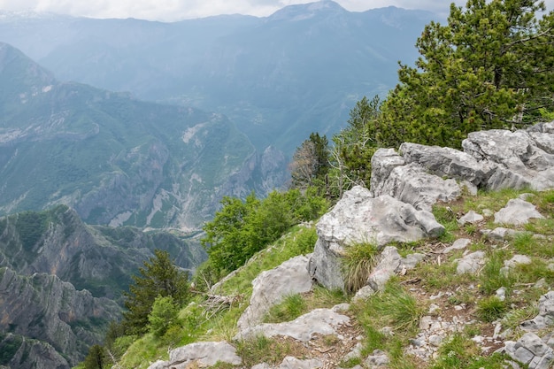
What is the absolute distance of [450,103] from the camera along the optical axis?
19.6 m

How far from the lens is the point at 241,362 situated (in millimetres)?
8320

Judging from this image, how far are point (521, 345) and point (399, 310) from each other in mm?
2476

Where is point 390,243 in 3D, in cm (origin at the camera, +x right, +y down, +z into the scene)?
(354, 185, 1070)

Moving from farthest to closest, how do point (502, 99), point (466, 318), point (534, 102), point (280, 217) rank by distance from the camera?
point (280, 217)
point (534, 102)
point (502, 99)
point (466, 318)

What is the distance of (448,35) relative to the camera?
20.5 m

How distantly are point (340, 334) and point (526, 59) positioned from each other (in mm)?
20994

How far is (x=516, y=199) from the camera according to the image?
11203mm

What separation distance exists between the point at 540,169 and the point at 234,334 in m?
13.6

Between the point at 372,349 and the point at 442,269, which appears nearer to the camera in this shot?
the point at 372,349

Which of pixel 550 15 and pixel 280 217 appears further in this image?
pixel 280 217

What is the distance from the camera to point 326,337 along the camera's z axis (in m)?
8.47

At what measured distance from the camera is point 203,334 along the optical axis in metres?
14.5

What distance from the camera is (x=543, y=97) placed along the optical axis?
67.0 ft

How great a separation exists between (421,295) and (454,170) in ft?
25.3

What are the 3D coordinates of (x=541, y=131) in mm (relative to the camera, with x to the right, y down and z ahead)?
(13828, -2779, 17984)

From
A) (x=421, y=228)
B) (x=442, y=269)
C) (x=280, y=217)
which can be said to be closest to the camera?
(x=442, y=269)

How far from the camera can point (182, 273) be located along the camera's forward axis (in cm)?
4356

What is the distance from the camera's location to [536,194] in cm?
1181

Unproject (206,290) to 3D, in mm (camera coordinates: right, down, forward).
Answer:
(-4662, 7037, 22766)

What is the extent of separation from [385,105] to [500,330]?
23.3 meters

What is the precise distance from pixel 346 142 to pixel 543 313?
43556mm

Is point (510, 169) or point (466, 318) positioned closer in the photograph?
point (466, 318)
